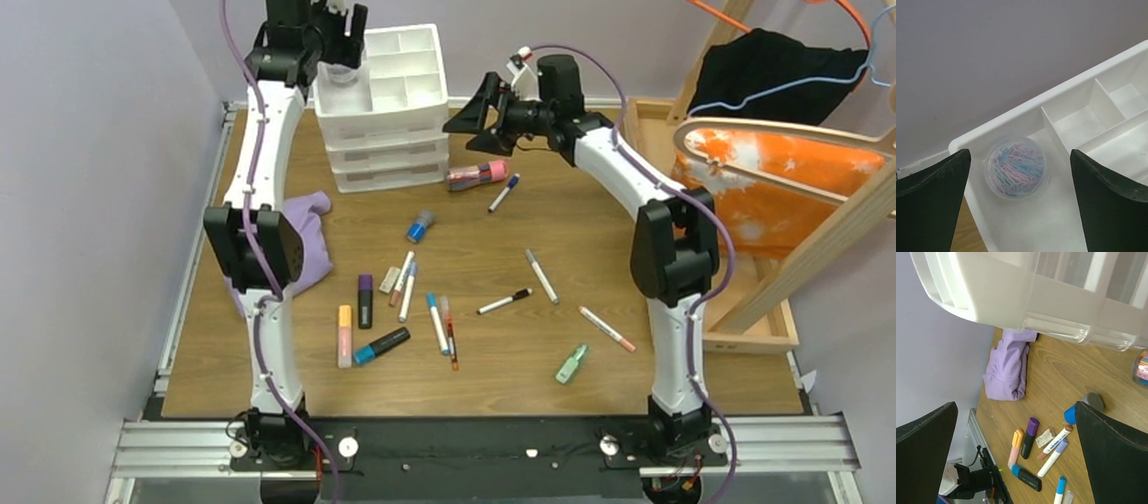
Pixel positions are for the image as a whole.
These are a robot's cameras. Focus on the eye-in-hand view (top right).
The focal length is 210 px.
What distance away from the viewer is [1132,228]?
0.061 metres

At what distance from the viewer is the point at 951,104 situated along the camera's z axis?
35.6 cm

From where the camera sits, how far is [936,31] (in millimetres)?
227

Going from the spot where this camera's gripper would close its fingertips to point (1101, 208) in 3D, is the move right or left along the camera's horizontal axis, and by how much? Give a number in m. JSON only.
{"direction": "right", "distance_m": 0.036}

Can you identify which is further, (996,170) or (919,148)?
(919,148)

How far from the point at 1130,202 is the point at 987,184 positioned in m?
0.171

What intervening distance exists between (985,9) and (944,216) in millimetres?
205

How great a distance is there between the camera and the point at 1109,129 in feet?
0.616

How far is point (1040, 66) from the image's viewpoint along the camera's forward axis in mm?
335

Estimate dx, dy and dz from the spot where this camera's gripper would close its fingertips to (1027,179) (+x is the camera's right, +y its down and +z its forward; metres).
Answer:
(0.008, 0.032, 0.055)

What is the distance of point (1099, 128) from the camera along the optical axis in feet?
0.792

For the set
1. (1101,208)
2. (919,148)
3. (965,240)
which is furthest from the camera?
(919,148)

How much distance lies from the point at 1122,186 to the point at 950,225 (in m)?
0.091

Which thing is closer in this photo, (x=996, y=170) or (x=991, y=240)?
(x=991, y=240)

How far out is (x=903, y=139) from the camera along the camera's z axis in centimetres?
40.6

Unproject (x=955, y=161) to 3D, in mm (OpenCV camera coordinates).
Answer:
(-39, 21, 122)

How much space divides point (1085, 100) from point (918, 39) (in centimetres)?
19.9

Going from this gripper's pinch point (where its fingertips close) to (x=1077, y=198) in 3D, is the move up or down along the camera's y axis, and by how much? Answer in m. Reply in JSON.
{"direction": "down", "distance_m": 0.026}

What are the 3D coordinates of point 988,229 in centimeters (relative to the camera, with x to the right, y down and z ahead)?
(-2.8, 8.7, 17.2)

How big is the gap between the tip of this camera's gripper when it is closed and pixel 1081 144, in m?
0.068

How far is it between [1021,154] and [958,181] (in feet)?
0.306

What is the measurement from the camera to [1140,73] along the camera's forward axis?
9.09 inches

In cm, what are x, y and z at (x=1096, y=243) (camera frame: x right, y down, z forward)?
(3.5, 5.5, 9.4)

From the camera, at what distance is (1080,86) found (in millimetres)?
207

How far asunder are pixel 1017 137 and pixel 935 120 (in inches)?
9.00

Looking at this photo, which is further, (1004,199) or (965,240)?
(965,240)

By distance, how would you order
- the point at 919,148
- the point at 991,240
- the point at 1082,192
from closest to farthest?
the point at 1082,192
the point at 991,240
the point at 919,148
